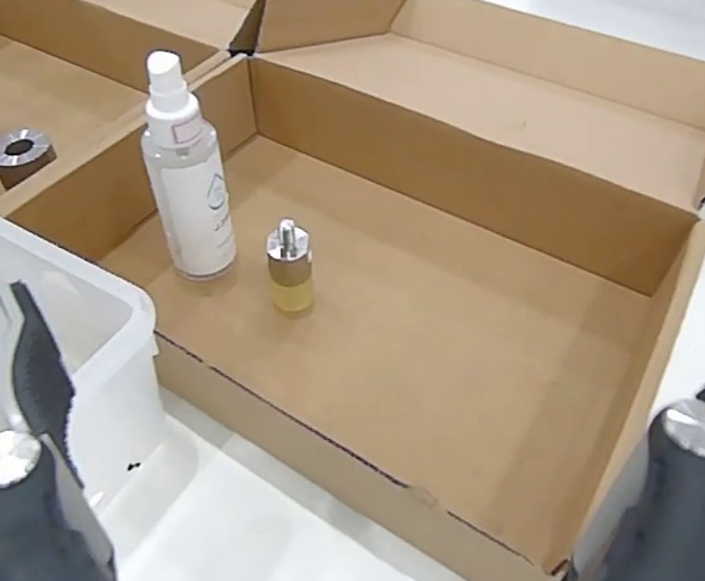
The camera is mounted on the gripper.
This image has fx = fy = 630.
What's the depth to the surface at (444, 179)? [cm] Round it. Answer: 41cm
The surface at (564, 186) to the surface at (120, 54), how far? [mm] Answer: 377mm
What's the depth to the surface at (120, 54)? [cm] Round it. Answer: 51cm
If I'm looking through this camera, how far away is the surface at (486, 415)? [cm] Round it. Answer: 33cm
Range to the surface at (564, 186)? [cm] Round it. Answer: 36cm
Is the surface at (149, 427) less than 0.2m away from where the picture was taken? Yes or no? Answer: No
